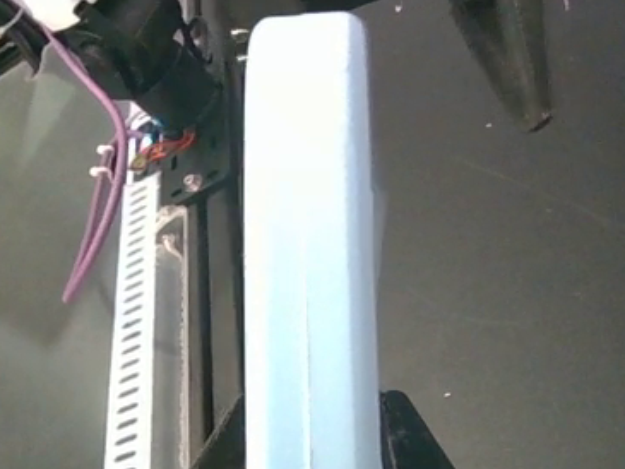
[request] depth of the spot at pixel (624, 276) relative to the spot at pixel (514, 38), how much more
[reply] 13.4 centimetres
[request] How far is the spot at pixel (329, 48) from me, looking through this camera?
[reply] 6.4 centimetres
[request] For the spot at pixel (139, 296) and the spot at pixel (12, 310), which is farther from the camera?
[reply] the spot at pixel (12, 310)
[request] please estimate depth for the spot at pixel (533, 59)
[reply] 20.2 centimetres
